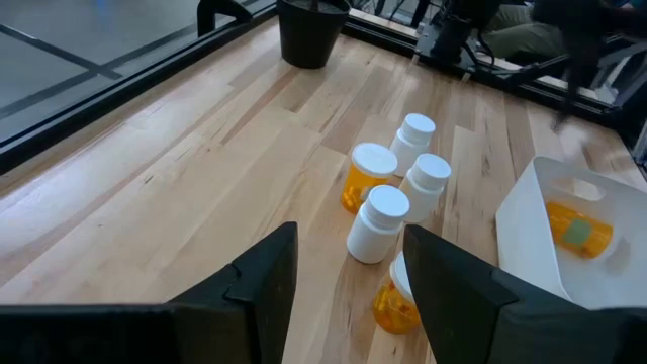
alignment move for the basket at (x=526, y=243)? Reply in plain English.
6.9 inches to the right and 3.9 inches down to line up with the basket at (x=526, y=243).
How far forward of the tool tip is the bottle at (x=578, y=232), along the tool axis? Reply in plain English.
Close to 8.8 inches.
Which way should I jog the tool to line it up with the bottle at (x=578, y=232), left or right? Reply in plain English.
I'd say right.
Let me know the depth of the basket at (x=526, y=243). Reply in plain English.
I'd say 11.8 inches.
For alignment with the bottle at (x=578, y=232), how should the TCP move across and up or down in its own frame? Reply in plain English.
The sideways and vertical offset from the gripper's axis to the bottle at (x=578, y=232) is 10.6 inches to the right and 4.6 inches down.
